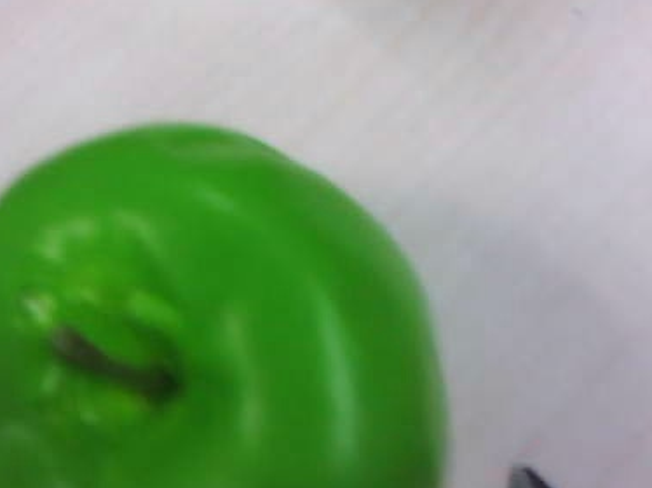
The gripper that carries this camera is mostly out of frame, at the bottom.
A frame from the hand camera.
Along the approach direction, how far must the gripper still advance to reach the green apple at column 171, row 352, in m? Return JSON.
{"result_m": 0.009}
